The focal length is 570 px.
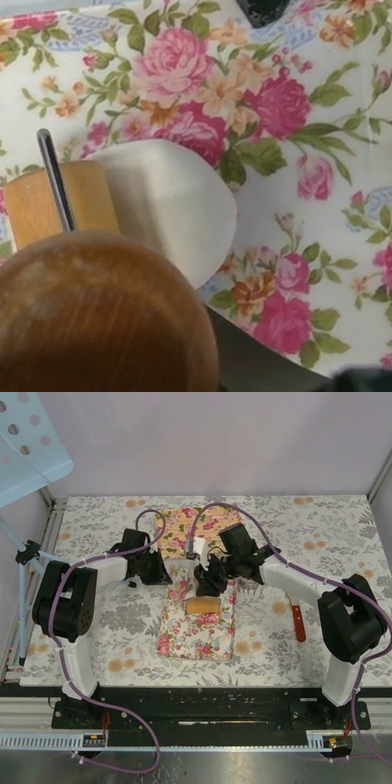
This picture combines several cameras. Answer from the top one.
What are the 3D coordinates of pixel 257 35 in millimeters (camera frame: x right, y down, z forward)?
(25, -69, 250)

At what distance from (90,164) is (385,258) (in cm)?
13.0

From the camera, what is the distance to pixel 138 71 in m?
0.246

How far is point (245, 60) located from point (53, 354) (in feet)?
0.658

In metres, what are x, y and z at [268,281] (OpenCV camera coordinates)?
(0.029, 0.036, 0.245)

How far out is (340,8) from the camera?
24.9cm

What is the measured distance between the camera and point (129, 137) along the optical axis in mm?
243

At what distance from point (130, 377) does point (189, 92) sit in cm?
18.9

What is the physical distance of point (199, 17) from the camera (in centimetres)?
24.2

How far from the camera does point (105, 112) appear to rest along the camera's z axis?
9.57 inches

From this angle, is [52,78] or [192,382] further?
[52,78]

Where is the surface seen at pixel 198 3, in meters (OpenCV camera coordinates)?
(0.000, -0.079, 0.236)

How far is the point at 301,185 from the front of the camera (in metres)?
0.249

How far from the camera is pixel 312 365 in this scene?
0.806 ft

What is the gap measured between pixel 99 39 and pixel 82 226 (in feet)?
0.309

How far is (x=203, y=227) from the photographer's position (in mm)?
235

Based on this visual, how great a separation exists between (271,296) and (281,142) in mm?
65

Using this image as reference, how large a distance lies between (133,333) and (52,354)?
1.1 cm

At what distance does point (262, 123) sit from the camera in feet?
0.816

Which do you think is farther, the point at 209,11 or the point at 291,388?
the point at 209,11

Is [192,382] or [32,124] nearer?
[192,382]
